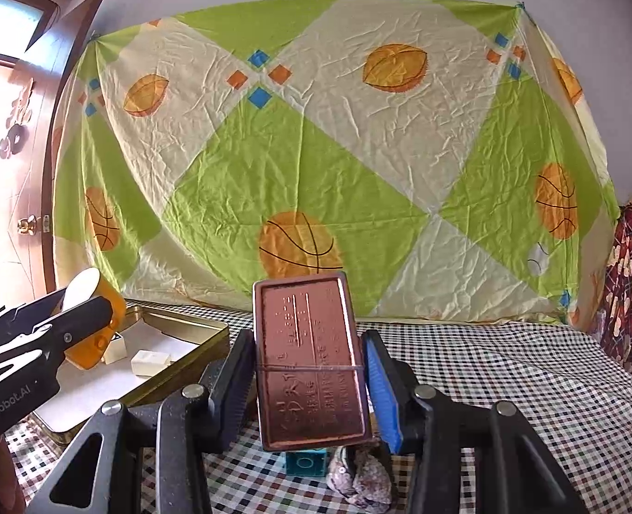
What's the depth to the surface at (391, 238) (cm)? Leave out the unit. 48.2
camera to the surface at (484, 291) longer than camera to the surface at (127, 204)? No.
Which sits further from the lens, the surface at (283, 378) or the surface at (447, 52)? surface at (447, 52)
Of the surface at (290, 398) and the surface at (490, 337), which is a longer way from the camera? surface at (490, 337)
